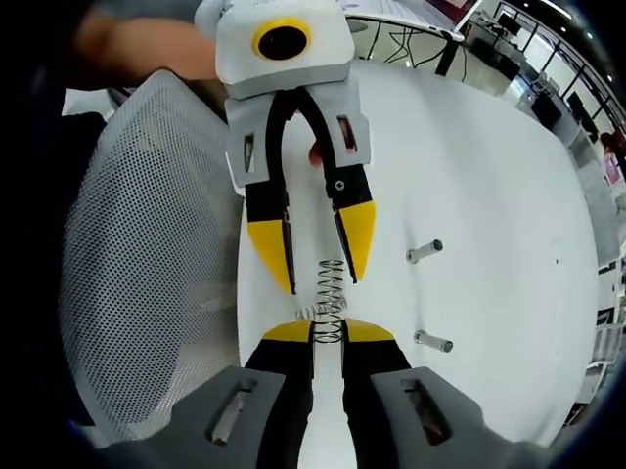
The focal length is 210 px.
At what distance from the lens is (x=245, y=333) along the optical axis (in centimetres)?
18.9

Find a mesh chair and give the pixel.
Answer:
(147, 244)

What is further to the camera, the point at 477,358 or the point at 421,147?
the point at 421,147

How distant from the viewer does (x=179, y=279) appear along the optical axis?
0.584 feet

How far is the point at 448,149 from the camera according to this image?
0.878 ft

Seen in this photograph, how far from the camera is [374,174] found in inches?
9.73

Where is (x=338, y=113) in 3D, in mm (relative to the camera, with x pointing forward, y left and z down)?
(109, -11, -70)

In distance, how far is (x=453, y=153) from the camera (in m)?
0.266

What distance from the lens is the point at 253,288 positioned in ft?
0.670

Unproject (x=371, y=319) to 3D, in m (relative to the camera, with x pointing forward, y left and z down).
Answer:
(0.195, -0.051, 0.090)

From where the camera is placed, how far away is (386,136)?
269 millimetres

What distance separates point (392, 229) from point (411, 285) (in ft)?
0.221

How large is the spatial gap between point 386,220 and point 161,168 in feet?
0.818

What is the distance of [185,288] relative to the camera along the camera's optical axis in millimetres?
184

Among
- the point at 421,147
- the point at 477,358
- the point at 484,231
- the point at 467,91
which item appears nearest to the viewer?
the point at 477,358

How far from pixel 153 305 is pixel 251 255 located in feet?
0.404

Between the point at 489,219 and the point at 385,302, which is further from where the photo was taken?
the point at 489,219

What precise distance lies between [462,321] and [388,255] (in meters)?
0.131
